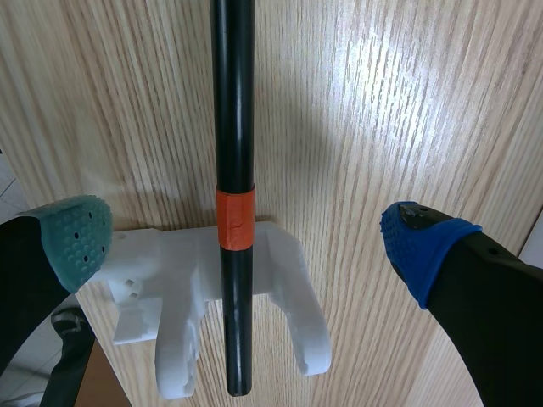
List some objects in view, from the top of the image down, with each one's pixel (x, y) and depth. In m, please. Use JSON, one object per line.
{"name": "black rod", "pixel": [232, 20], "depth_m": 0.072}
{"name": "white plastic holder", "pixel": [160, 284], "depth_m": 0.123}

